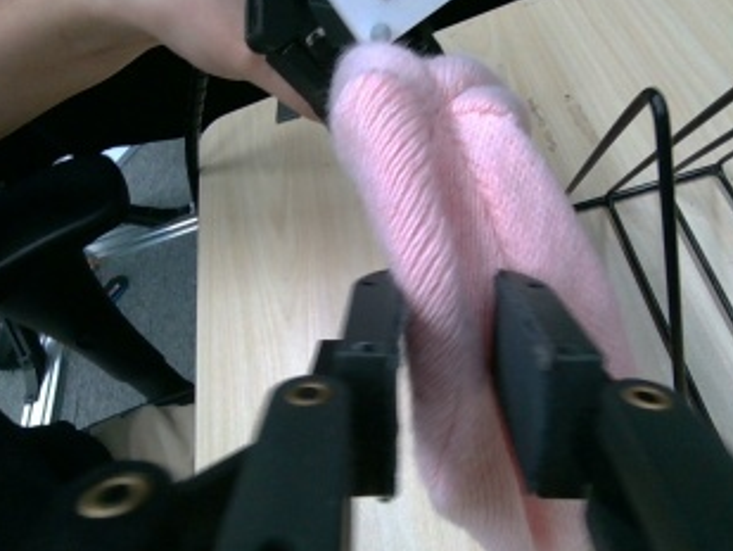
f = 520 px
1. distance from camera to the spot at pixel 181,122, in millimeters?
1246
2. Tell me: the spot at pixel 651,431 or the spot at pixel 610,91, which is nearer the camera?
spot at pixel 651,431
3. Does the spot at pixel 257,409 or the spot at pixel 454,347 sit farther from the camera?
spot at pixel 257,409
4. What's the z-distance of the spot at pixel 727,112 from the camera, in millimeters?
298
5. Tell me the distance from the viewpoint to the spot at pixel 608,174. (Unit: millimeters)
303
